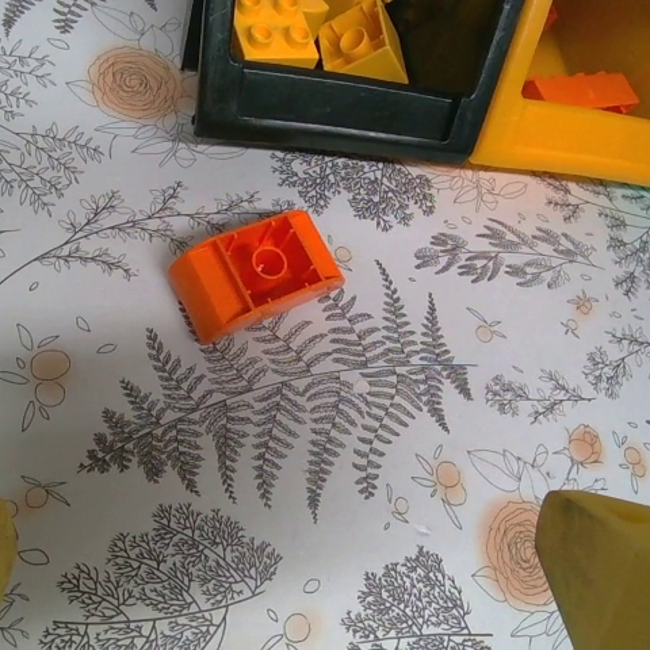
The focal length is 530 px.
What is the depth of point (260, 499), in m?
0.19
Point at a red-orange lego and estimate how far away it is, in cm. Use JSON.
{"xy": [249, 274], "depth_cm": 19.3}
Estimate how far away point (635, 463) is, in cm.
23.5
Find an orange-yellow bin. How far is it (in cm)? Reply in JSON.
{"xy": [641, 39], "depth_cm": 26.9}
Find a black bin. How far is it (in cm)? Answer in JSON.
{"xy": [252, 102], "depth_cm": 19.5}
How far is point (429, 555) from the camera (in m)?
0.20
